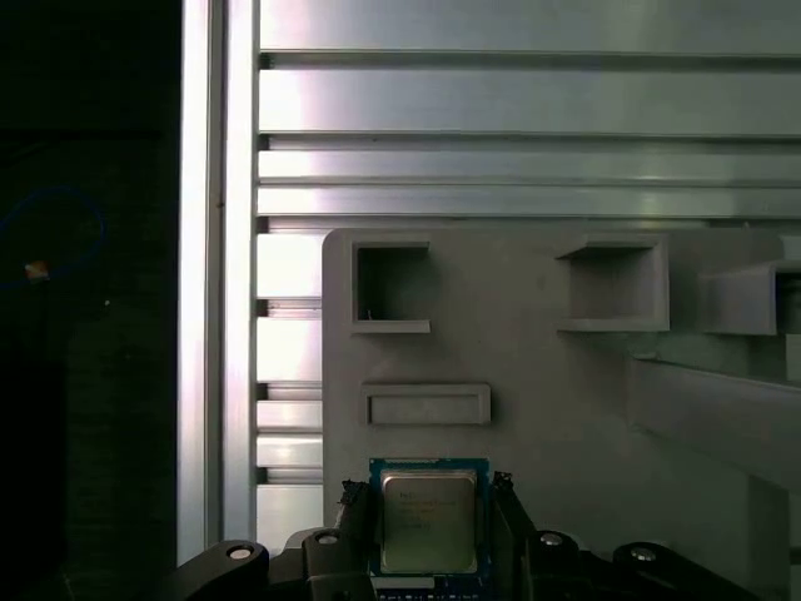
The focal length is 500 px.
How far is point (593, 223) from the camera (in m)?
0.238
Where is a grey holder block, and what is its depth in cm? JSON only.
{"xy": [752, 301], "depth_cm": 20.0}
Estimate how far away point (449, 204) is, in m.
0.238
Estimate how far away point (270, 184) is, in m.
0.238
